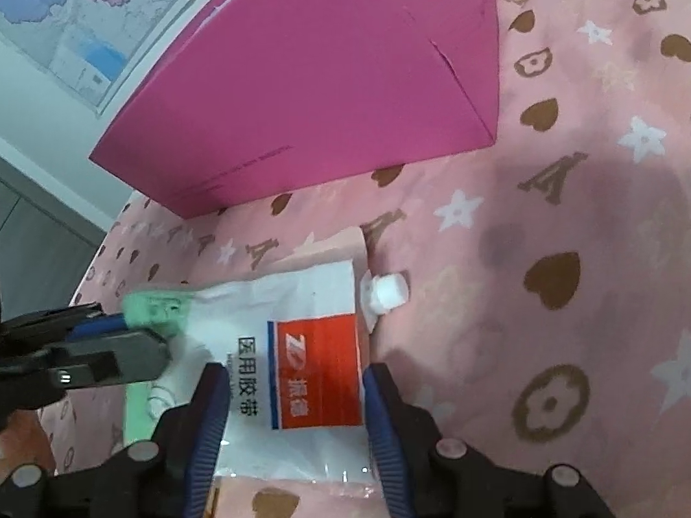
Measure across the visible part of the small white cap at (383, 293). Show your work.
Physical size ≈ 1.3 cm
Edge pixels: (370, 296), (408, 290)
Size in the image = sqrt((408 - 370)^2 + (296 - 290)^2) = 38 px
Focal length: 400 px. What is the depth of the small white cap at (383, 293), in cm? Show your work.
Distance from the camera = focal length * physical size / size in the image = 400 * 1.3 / 38 = 13.7 cm
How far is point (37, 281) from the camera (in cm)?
115.8
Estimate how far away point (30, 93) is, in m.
0.694
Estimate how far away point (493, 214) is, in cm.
11.7
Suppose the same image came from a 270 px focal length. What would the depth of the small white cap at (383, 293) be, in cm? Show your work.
Distance from the camera = focal length * physical size / size in the image = 270 * 1.3 / 38 = 9.2 cm
